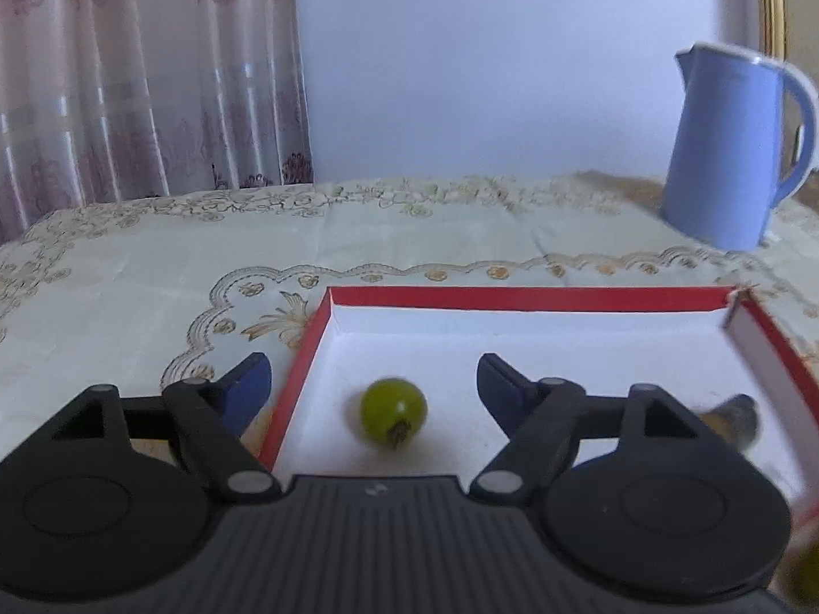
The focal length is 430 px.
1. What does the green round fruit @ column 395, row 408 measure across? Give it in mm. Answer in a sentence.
For the green round fruit @ column 395, row 408, the width is 31 millimetres.
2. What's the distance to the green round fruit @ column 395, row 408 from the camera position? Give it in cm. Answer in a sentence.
The depth of the green round fruit @ column 395, row 408 is 18.7 centimetres.
